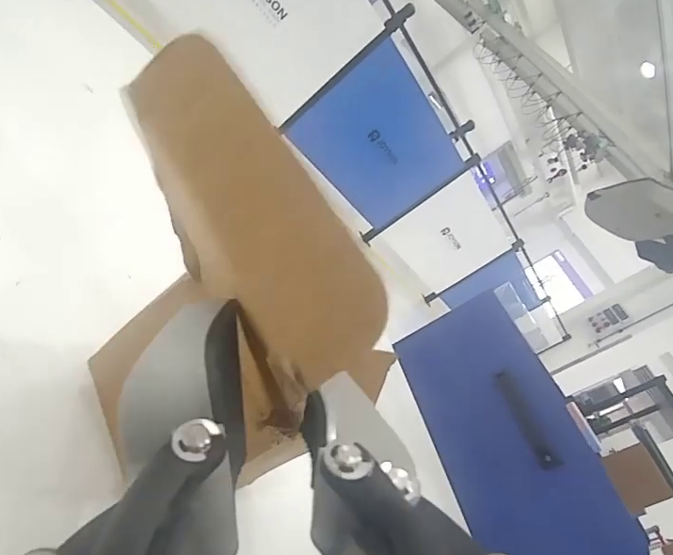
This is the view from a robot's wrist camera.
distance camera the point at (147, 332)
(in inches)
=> Around 7.1 in
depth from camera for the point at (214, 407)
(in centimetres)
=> Around 9.8 cm
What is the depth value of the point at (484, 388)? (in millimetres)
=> Around 654 mm
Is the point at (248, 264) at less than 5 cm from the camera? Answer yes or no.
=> No
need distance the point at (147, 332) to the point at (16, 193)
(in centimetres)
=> Around 11.7 cm
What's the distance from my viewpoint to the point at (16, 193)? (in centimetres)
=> Around 21.9 cm
